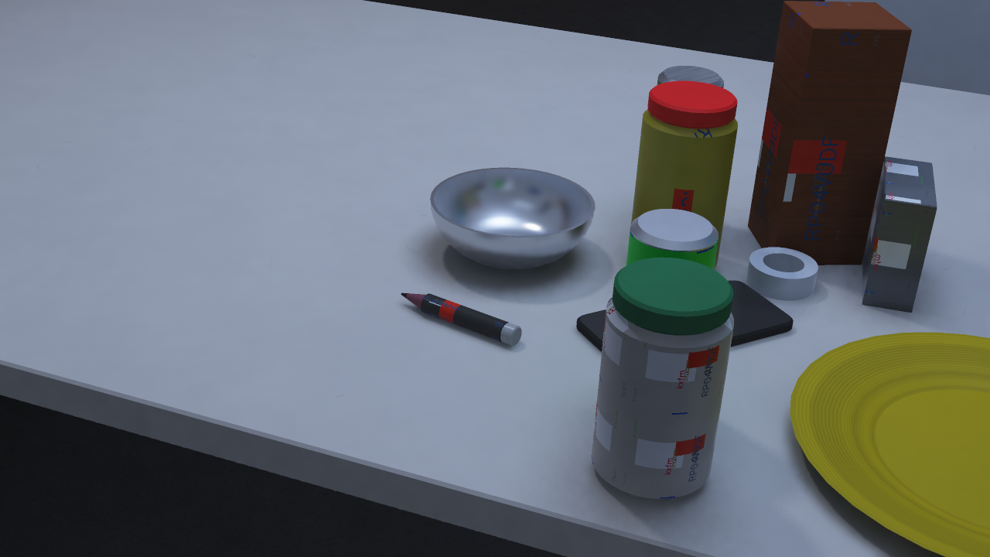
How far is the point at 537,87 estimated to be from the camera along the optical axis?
4.342 ft

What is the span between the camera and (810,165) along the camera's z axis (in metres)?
0.932

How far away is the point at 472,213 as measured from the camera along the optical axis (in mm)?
998

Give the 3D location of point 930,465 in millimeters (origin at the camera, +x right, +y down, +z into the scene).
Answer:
(268, 115, 739)

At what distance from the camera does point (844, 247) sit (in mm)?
971

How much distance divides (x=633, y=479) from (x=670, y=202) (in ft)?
0.920

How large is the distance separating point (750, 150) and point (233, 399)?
62.5cm

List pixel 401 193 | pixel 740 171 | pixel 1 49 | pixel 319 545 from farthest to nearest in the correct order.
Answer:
pixel 319 545, pixel 1 49, pixel 740 171, pixel 401 193

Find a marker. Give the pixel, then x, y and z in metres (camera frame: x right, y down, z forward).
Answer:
(466, 317), at (-0.020, 0.028, 0.856)

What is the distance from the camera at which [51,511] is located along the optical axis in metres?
1.596

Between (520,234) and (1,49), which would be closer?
(520,234)

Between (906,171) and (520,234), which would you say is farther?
(520,234)

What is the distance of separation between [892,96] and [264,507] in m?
1.041

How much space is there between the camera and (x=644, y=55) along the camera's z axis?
1441 mm

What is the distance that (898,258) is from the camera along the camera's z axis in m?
0.897

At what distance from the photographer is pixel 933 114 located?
1304 mm

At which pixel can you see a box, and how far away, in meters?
(899, 234), 0.888 meters

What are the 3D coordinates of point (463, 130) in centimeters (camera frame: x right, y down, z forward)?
(-3.1, -14.8, 120.3)

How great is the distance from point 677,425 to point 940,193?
1.862 ft
